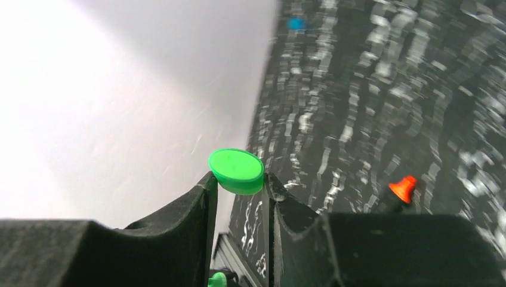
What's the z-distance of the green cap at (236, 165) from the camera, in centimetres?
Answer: 12.2 cm
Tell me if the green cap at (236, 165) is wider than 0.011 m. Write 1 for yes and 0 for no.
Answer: 1
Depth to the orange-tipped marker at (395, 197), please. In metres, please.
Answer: 0.313 m
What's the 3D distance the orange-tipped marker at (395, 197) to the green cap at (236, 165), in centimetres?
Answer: 26.8 cm
